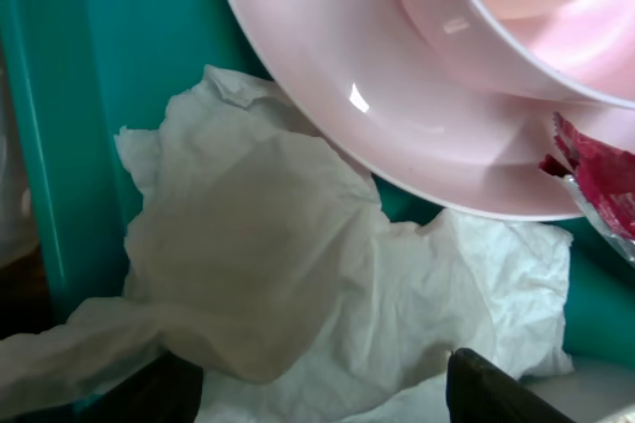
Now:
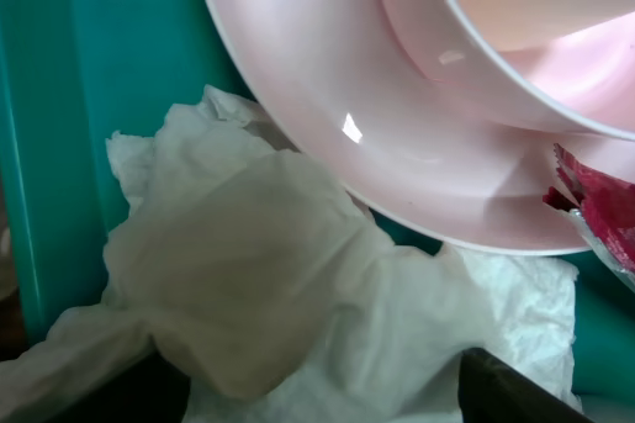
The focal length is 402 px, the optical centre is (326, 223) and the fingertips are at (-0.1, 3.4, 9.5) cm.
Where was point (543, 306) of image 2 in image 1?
[537, 272]
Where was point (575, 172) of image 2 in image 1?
[573, 140]
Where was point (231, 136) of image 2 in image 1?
[231, 120]
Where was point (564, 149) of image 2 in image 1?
[563, 118]
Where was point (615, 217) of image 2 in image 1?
[608, 184]
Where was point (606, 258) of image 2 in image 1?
[597, 224]
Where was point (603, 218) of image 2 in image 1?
[596, 185]
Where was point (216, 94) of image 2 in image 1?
[217, 74]
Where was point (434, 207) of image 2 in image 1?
[435, 174]
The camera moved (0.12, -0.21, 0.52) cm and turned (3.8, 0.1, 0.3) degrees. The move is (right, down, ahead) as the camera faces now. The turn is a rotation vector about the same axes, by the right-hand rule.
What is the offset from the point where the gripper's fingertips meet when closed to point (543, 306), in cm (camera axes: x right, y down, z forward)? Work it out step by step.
In image 1: (537, 272)
Lens distortion: small
Corrected for the turn = (537, 272) rotated by (-3.8, -0.1, -0.3) degrees = (539, 298)
Shift in y = 298 − 306 = -8 px, too small to triangulate
Estimated depth ≈ 11.8 cm
Right of the camera = (x − centre x) × depth ÷ focal length = (543 − 326) × 11.8 ÷ 402 = 6.4 cm
Down from the camera = (y − centre y) × depth ÷ focal length = (306 − 223) × 11.8 ÷ 402 = 2.4 cm
From the fingertips = (right, down, depth) − fingertips = (6.4, 2.4, 11.8) − (-0.1, 3.4, 9.5) = (6.5, -1.0, 2.3) cm
If I closed now, would that point be between the fingertips? no
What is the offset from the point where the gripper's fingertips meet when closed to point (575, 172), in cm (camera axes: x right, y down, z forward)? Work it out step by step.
In image 1: (573, 140)
Lens distortion: small
Corrected for the turn = (573, 140) rotated by (-3.8, -0.1, -0.3) degrees = (569, 166)
Shift in x = 569 − 575 = -6 px, too small to triangulate
Estimated depth ≈ 10.6 cm
Right of the camera = (x − centre x) × depth ÷ focal length = (575 − 326) × 10.6 ÷ 402 = 6.6 cm
Down from the camera = (y − centre y) × depth ÷ focal length = (172 − 223) × 10.6 ÷ 402 = -1.3 cm
From the fingertips = (right, down, depth) − fingertips = (6.6, -1.3, 10.6) − (-0.1, 3.4, 9.5) = (6.7, -4.7, 1.1) cm
If I closed now, would that point be between the fingertips? no
